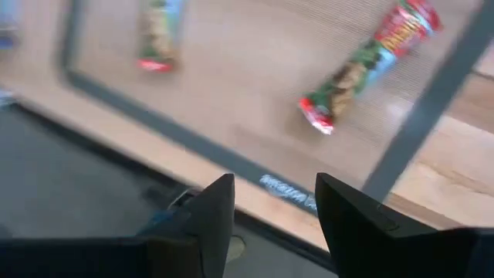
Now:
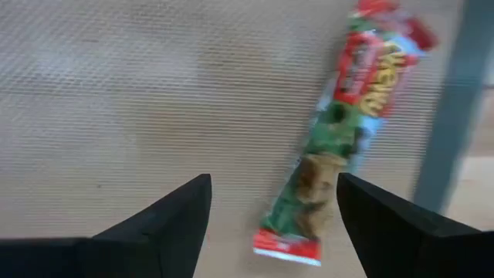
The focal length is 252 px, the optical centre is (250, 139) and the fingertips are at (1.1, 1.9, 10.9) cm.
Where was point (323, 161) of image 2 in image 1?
[354, 66]
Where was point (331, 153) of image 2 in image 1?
[359, 63]
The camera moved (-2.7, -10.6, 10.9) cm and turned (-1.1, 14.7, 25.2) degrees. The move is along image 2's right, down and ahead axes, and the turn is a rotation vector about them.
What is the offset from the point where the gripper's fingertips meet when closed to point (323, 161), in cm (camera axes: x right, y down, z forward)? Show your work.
Same point in image 1: (354, 66)
Lens distortion: small
Without the rotation = (354, 66) rotated by (1.1, -14.7, -25.2) degrees = (247, 43)
Parallax in y = 43 - 161 = -118 px
Pixels from centre = 43 - 139 = -96 px
Depth = (focal length × move down - pixels from centre × move ahead) / parallax = (252 × (-10.6) - (-96) × 10.9) / (-118) = (-2671.2 - (-1046.4)) / (-118) = -1624.8 / (-118) = 13.8 cm
Right of the camera = (x - centre x) × depth / focal length = (323 - 250) × 13.8 / 252 = 4.0 cm
Down from the camera = (y - centre y) × depth / focal length = (161 - 139) × 13.8 / 252 = 1.2 cm
From the fingertips = (right, down, depth) - fingertips = (4.0, 1.2, 13.8) - (1.1, 1.9, 10.9) = (2.9, -0.7, 2.9) cm
If I closed now, would that point be between the fingertips? no
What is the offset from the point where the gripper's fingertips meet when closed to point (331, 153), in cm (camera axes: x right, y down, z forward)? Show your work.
Same point in image 1: (359, 63)
Lens distortion: small
Without the rotation = (359, 63) rotated by (1.1, -14.7, -25.2) degrees = (250, 38)
Parallax in y = 38 - 153 = -115 px
Pixels from centre = 38 - 139 = -101 px
Depth = (focal length × move down - pixels from centre × move ahead) / parallax = (252 × (-10.6) - (-101) × 10.9) / (-115) = (-2671.2 - (-1100.9)) / (-115) = -1570.3 / (-115) = 13.7 cm
Right of the camera = (x - centre x) × depth / focal length = (331 - 250) × 13.7 / 252 = 4.4 cm
Down from the camera = (y - centre y) × depth / focal length = (153 - 139) × 13.7 / 252 = 0.8 cm
From the fingertips = (right, down, depth) - fingertips = (4.4, 0.8, 13.7) - (1.1, 1.9, 10.9) = (3.3, -1.1, 2.8) cm
If I closed now, would that point be between the fingertips? no
